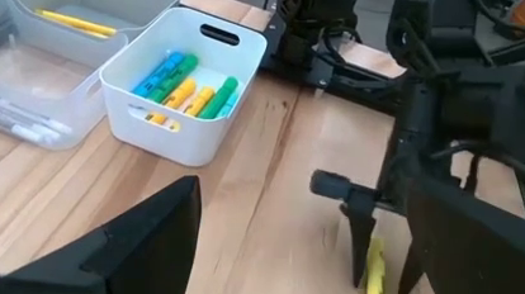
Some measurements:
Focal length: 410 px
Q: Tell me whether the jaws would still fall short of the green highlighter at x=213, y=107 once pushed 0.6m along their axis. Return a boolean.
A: false
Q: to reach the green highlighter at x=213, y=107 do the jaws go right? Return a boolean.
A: false
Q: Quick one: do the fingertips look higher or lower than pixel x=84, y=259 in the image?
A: higher
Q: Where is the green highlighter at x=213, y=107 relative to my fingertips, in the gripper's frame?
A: 0.081m left, 0.097m down and 0.390m forward
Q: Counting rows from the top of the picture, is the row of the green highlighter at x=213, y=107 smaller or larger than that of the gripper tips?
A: smaller
